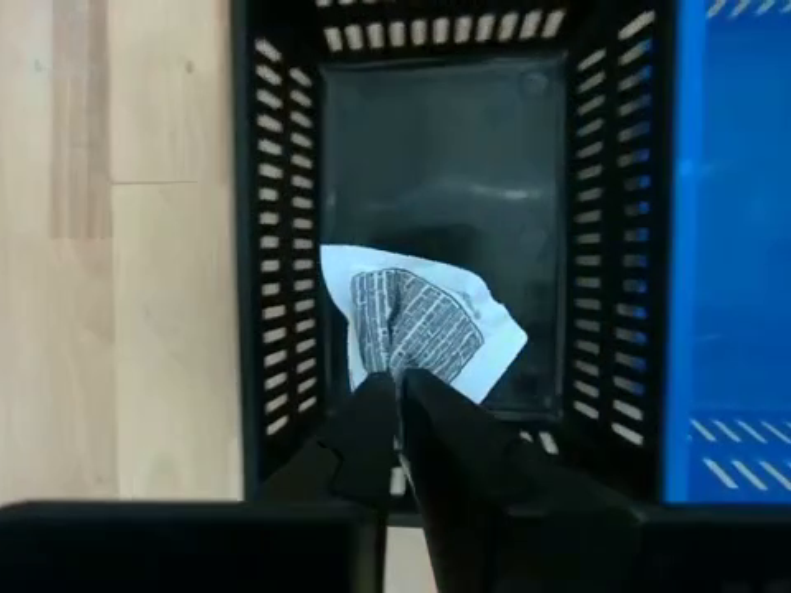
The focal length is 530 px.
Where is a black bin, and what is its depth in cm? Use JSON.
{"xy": [454, 139], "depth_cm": 18.2}
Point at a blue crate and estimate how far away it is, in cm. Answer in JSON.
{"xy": [768, 312], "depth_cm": 17.1}
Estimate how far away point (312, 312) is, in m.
0.181
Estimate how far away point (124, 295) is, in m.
0.204
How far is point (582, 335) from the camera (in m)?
0.170
